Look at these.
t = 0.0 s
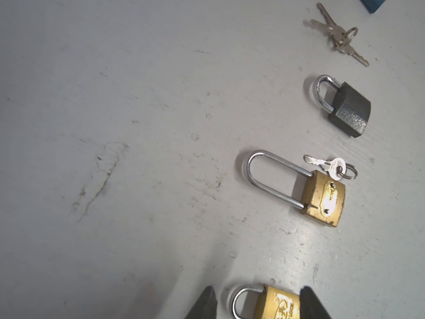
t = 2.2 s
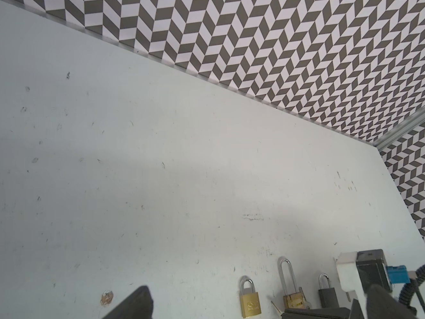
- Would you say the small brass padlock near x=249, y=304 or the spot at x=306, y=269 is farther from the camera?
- The spot at x=306, y=269
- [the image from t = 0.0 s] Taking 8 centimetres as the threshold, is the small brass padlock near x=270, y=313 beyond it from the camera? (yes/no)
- Yes
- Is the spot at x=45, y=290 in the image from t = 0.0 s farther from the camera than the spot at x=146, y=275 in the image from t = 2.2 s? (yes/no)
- No
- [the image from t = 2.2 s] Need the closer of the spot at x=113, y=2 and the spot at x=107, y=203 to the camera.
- The spot at x=107, y=203
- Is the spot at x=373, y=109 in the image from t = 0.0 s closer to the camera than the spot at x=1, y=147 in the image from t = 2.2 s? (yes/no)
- Yes
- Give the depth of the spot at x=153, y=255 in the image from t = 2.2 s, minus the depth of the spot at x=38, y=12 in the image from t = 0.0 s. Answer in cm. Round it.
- 13 centimetres
